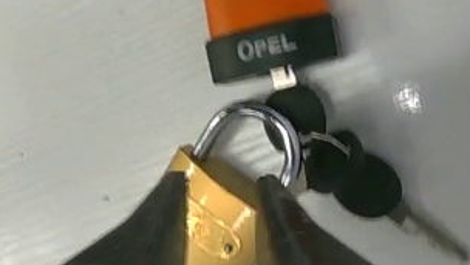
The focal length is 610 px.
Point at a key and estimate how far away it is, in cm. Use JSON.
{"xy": [371, 194], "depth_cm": 20.9}
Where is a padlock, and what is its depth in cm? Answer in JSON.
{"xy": [221, 220], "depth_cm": 21.6}
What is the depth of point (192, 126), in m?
0.240
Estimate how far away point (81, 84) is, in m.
0.255
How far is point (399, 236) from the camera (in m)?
0.216
